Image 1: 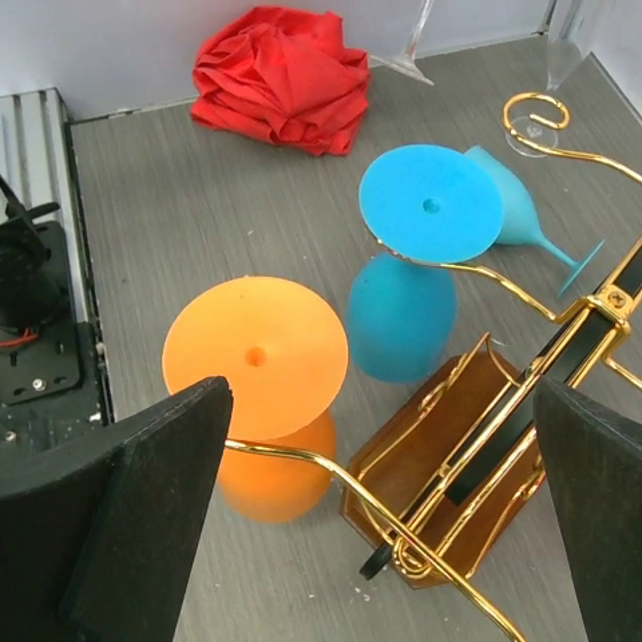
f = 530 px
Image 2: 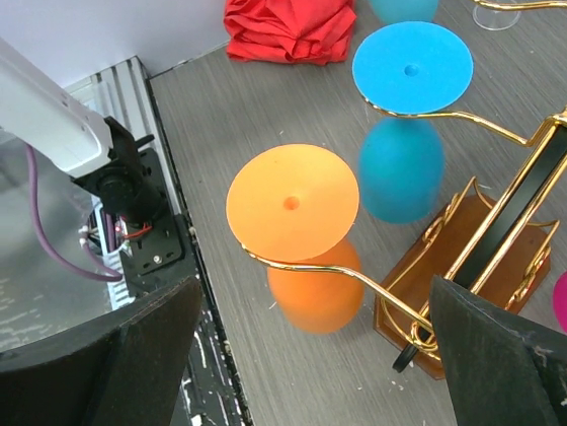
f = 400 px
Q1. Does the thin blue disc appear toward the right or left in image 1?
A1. right

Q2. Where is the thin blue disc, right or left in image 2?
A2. right

